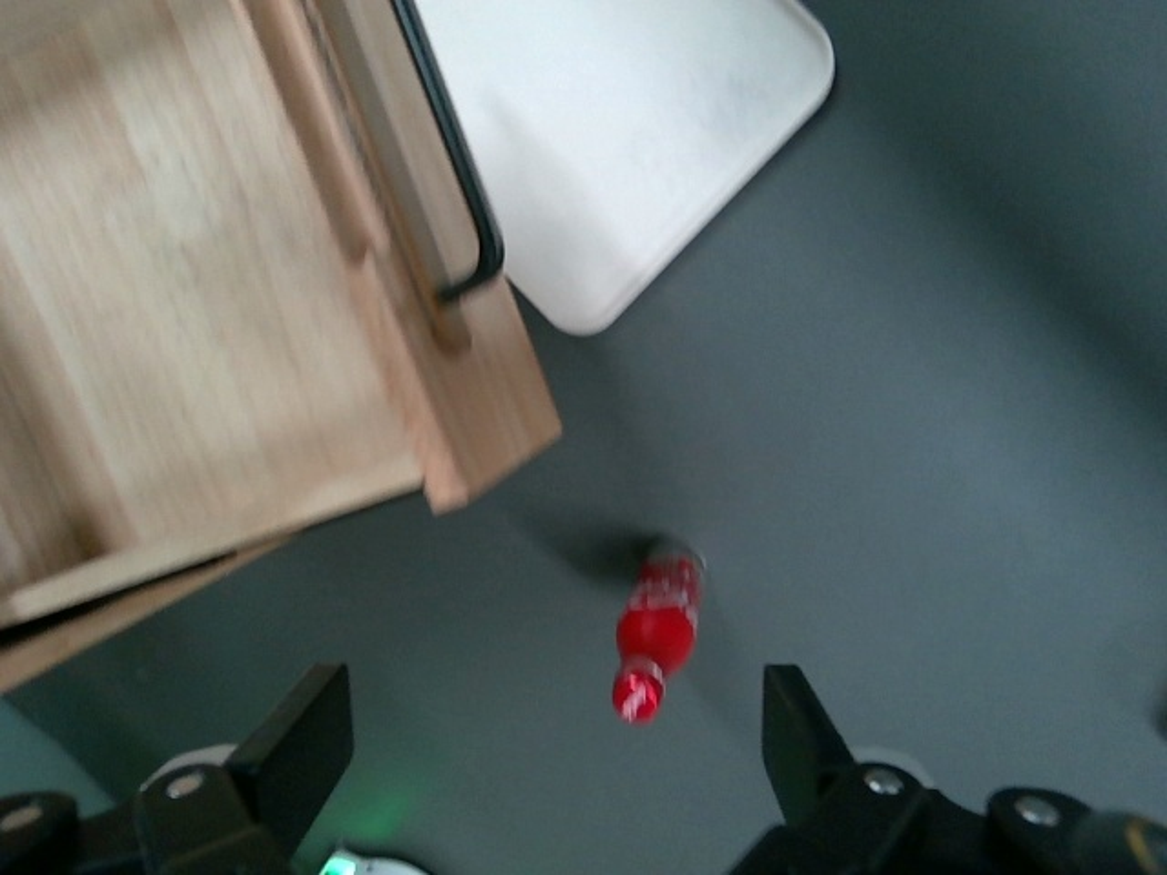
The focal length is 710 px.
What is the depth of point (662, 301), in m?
0.524
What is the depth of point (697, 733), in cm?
59.9
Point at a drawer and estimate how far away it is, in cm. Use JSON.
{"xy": [245, 360], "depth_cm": 35.6}
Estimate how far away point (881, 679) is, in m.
0.551
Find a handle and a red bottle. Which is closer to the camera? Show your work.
Handle: pixel (487, 236), depth ≈ 25.1 cm
Red bottle: pixel (659, 624), depth ≈ 44.2 cm
Comparison: 25.1 < 44.2
Answer: handle
